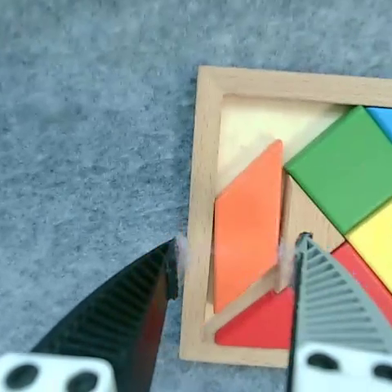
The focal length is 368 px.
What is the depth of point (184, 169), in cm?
15.0
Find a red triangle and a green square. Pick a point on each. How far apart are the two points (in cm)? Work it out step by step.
Red triangle: at (265, 322), depth ≈ 15.2 cm
Green square: at (346, 167), depth ≈ 13.9 cm
Gap across the image ≈ 6.9 cm
Depth gap = 15.2 − 13.9 = 1.3 cm
Distance = √(gap across the image² + depth gap²) = √(6.9² + 1.3²) = 7.0 cm
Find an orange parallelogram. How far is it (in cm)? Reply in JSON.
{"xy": [247, 224], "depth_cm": 14.4}
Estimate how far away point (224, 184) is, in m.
0.149
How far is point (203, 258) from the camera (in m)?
0.150
